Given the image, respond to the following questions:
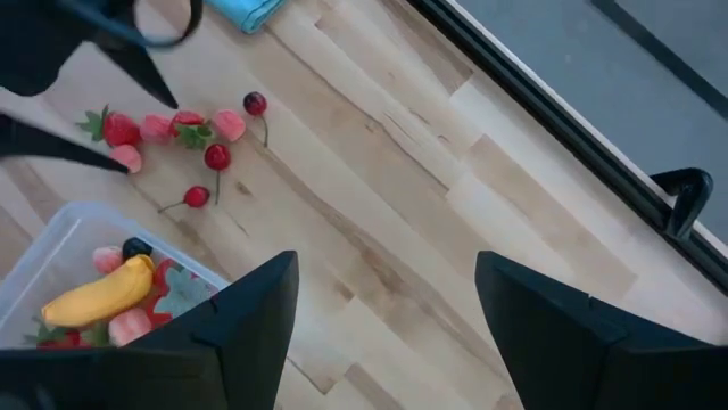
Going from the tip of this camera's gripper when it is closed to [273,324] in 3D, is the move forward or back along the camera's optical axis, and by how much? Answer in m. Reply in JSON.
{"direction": "back", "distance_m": 0.028}

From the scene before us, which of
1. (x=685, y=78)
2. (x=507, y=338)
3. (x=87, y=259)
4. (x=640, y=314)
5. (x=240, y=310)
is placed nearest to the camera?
(x=240, y=310)

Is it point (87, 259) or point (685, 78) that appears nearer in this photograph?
point (87, 259)

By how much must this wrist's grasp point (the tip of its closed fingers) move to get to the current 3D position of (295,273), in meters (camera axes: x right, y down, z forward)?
(-0.029, 0.000, -0.009)

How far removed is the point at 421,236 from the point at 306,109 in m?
0.179

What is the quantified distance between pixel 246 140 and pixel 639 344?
0.375 metres

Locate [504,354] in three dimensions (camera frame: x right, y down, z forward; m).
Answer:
(0.036, 0.037, 0.092)

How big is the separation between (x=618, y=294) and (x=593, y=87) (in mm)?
1356

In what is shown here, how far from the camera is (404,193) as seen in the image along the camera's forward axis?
0.386 meters

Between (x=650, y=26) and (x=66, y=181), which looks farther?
(x=650, y=26)

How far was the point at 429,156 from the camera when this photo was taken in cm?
39.4

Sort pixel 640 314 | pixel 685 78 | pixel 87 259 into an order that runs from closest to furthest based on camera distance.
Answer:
pixel 87 259
pixel 640 314
pixel 685 78

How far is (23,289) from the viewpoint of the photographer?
344 mm

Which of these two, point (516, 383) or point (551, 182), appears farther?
point (551, 182)

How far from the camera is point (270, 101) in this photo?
391mm

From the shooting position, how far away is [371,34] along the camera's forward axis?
41.0cm

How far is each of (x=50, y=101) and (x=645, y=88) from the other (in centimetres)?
183.7

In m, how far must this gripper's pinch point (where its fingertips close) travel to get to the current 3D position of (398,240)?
0.271

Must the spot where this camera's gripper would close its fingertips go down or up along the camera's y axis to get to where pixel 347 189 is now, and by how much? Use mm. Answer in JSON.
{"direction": "up", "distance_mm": 35}

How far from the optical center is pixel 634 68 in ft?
4.798

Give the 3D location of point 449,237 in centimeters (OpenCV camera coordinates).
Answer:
(9.0, 3.3, 38.3)

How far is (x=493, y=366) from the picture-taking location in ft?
1.203

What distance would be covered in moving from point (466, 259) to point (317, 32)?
0.292m

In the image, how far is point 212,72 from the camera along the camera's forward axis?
0.391m

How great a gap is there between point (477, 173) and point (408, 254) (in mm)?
114

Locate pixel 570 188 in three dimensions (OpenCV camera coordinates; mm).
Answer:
(225, -18, 398)

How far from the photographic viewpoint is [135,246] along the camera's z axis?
1.105ft
